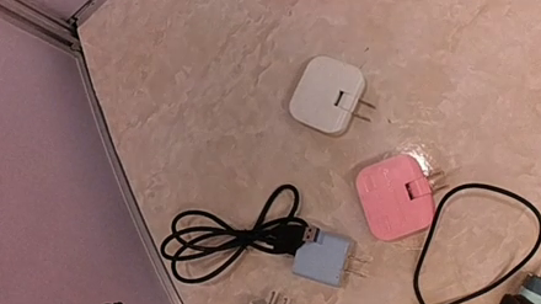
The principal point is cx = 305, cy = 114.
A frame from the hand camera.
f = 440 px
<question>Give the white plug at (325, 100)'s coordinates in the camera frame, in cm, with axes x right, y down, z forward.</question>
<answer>(1.7, -1.2, 39.0)</answer>
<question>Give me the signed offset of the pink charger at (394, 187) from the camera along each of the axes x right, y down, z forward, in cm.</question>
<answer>(7.2, 6.1, 35.1)</answer>
